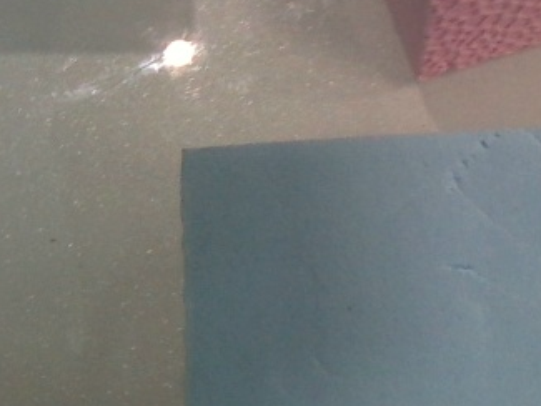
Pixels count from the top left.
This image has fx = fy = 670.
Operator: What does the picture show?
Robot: A smooth blue foam-like piece with a few small nicks lies on a shiny beige-grey surface, with part of a rough-textured pink block at the top right.
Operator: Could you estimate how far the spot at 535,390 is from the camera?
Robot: 6.0 centimeters
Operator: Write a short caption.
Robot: Blue and pink foam-like blocks on a glossy surface.
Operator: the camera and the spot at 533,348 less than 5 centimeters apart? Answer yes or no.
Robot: no
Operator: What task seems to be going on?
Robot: Possibly handling foam blocks
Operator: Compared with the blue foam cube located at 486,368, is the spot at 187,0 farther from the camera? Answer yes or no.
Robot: yes
